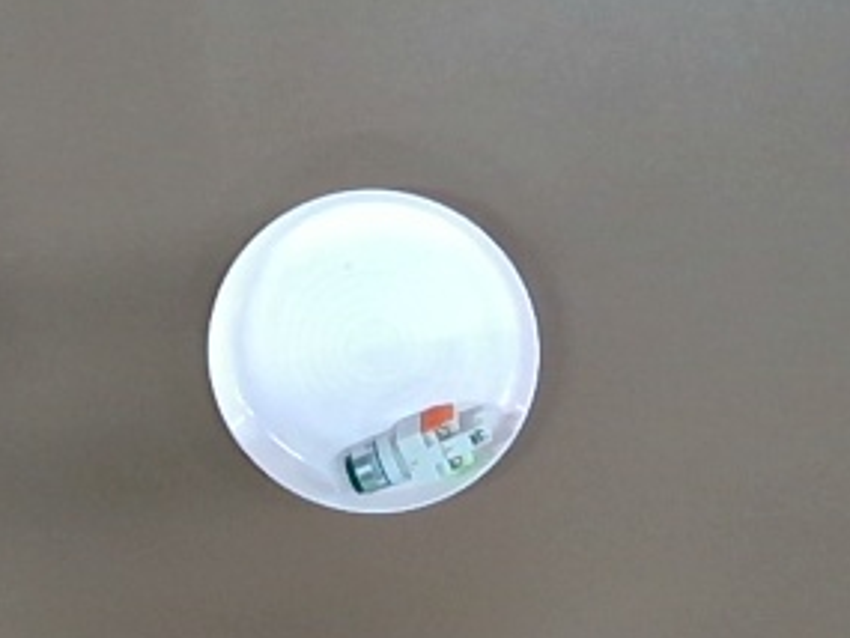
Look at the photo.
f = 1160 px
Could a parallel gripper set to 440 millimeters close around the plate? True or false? True.
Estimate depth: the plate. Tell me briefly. Maybe 655 millimeters.
